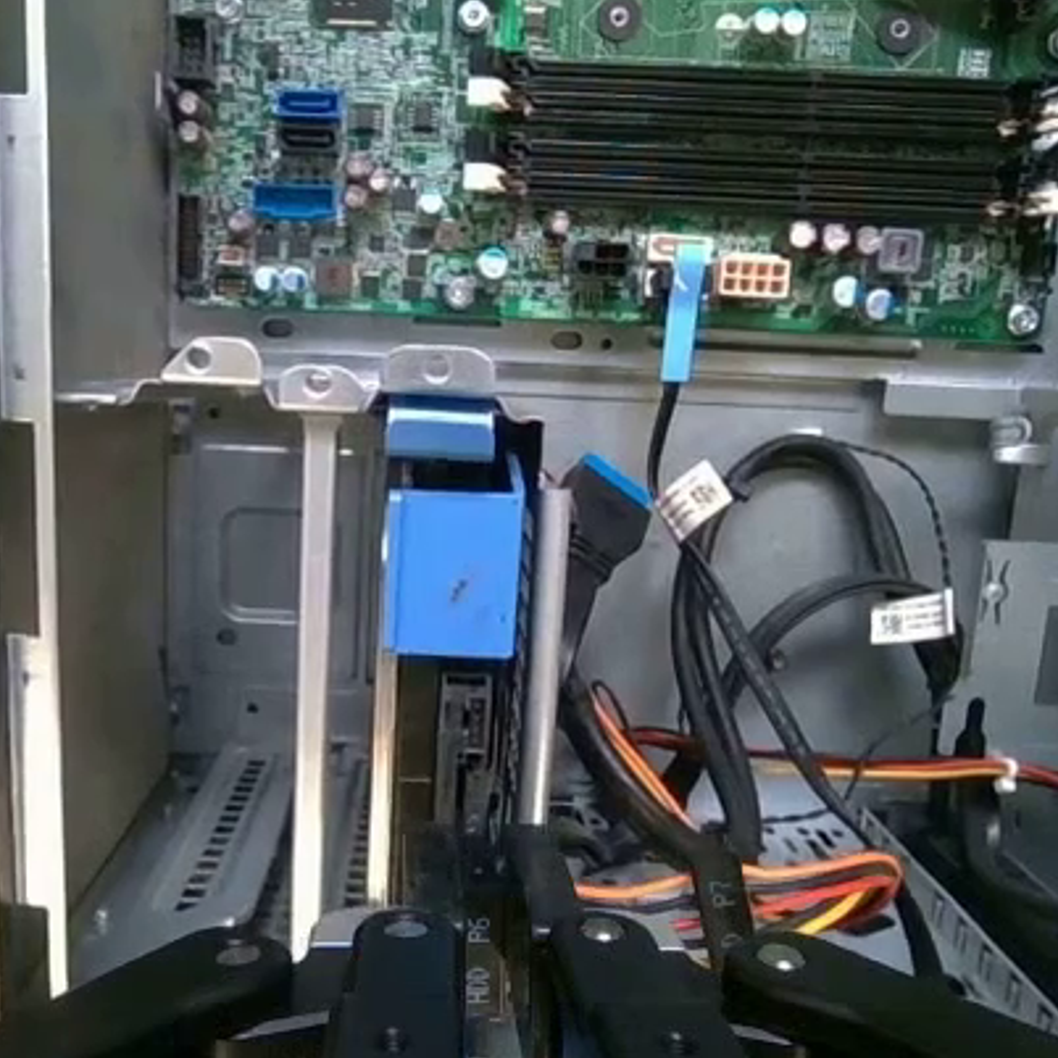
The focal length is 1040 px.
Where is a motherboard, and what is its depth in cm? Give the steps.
Location: (438, 125)
Edge pixels: (172, 138), (1040, 138)
Apparent span = 1040 − 172 = 868 px
Real span ≈ 23.0 cm
Distance = focal length × real span ÷ apparent span = 1040 × 23.0 ÷ 868 = 27.6 cm
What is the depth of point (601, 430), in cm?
31.0
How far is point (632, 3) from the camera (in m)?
0.28
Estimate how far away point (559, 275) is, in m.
0.29
